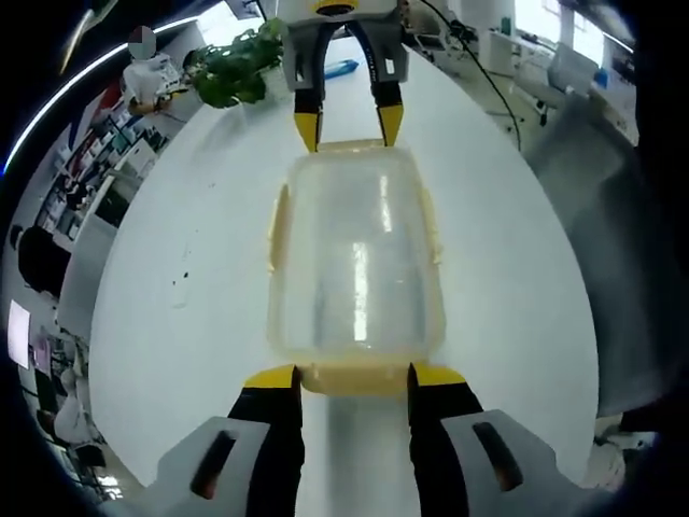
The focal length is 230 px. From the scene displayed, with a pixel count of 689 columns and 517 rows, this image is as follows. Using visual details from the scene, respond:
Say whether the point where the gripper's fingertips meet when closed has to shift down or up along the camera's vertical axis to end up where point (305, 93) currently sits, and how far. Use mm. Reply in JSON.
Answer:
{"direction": "up", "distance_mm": 188}

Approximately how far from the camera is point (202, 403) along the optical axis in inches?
8.17

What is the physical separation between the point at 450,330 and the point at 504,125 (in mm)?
2254

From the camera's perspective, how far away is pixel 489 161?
294mm

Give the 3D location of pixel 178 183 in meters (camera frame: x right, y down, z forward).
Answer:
(-0.474, -0.205, 0.467)

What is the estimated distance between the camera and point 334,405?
19.2cm

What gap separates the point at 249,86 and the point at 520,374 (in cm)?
79.9

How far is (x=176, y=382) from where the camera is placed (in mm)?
224

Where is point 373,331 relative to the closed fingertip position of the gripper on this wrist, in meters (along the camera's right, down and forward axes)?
(0.021, 0.011, 0.061)

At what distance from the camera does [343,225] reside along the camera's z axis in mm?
211

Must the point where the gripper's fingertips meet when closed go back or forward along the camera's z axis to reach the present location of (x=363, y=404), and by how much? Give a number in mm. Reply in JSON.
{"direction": "forward", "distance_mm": 63}

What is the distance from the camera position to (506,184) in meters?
0.268

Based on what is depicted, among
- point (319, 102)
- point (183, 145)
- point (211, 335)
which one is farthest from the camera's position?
point (183, 145)

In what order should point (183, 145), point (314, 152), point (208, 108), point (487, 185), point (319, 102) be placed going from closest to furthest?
point (319, 102)
point (314, 152)
point (487, 185)
point (183, 145)
point (208, 108)

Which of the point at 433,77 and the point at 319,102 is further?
the point at 433,77

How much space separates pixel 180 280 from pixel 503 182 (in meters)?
0.536

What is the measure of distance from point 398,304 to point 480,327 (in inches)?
3.79

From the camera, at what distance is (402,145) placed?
337 mm

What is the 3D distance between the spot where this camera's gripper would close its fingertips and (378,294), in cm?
7.8

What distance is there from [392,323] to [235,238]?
10.24 inches

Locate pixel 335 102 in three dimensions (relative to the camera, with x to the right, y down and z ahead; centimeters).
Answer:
(-3.9, -37.6, 45.8)

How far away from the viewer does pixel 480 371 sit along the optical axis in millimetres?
179

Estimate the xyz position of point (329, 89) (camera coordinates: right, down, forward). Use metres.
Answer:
(-0.060, -0.474, 0.513)

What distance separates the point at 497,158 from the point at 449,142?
8.8 centimetres

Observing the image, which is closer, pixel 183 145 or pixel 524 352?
pixel 524 352

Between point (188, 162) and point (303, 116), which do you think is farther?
point (188, 162)

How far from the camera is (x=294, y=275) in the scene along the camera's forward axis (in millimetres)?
203
